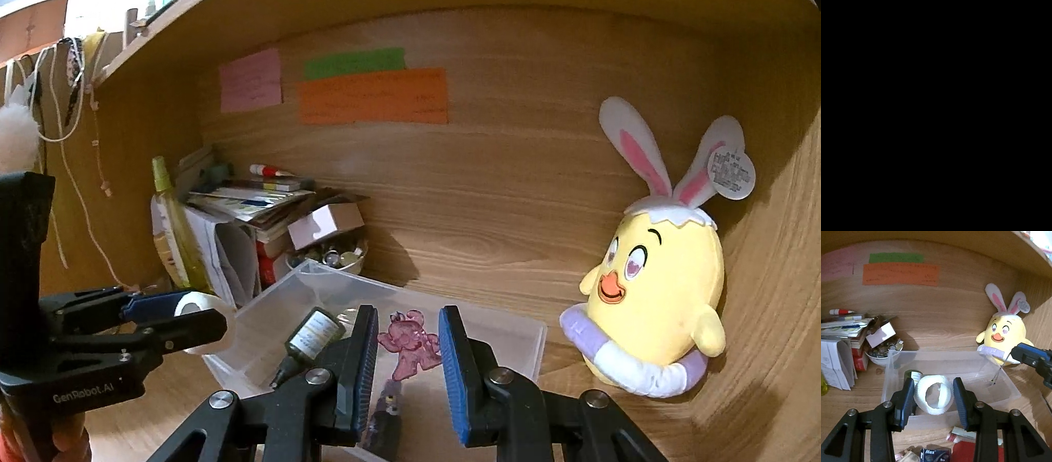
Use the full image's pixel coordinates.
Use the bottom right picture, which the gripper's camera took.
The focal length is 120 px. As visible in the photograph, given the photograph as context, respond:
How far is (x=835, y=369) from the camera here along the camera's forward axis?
19.0cm

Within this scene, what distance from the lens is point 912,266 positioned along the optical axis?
274 mm

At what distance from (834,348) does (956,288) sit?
351 millimetres

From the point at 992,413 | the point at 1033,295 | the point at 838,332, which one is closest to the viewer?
the point at 992,413

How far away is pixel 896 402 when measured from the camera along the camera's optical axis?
77 mm

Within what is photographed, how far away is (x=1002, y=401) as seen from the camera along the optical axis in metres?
0.180

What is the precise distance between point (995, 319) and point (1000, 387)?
0.728ft

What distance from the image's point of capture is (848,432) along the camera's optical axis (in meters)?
0.042

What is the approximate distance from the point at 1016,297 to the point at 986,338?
193 mm

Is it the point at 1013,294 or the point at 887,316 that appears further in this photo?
the point at 1013,294

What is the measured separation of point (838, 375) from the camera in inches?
7.79

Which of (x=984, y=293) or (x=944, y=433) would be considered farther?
(x=984, y=293)

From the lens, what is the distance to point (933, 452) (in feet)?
0.472

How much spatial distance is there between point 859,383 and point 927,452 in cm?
22.5

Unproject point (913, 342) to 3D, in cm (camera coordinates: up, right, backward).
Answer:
(1.3, -7.3, -39.7)

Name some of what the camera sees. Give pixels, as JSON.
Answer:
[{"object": "clear bin", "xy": [1004, 397]}]

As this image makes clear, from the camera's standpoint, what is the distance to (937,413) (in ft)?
0.357

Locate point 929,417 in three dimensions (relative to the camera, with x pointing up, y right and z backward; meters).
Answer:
(-0.098, -0.010, -0.149)
